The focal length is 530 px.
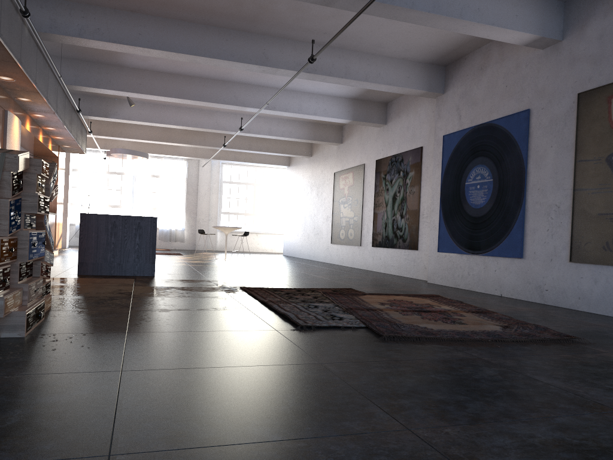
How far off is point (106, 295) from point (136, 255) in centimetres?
274

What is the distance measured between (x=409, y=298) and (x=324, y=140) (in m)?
9.17

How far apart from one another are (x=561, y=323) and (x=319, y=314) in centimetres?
245

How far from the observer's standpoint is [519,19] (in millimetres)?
6712

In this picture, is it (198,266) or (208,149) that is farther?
(208,149)

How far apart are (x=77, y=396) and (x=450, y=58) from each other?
854cm

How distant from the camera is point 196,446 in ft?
6.05

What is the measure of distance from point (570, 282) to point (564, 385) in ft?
13.6

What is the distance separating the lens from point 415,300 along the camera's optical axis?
644 centimetres

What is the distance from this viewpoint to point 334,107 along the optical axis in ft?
39.5

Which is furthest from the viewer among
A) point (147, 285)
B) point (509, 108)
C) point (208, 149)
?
point (208, 149)

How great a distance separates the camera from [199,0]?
7395mm

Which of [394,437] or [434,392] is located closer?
[394,437]

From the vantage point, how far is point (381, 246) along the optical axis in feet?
40.9

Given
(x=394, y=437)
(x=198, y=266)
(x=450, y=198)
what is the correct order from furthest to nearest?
(x=198, y=266), (x=450, y=198), (x=394, y=437)

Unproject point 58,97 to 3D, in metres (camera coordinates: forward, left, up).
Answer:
(9.51, 4.86, 2.59)

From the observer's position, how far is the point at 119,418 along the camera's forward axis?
6.83 feet

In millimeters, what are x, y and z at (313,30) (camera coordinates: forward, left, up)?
(8274, 239, 3288)

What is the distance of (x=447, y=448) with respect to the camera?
1.92m

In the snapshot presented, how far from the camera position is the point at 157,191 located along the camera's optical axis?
856 inches

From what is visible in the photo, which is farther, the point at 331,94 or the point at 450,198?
the point at 331,94

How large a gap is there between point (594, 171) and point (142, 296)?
5461mm

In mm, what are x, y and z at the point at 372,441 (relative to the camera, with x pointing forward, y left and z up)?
(1966, -162, -740)
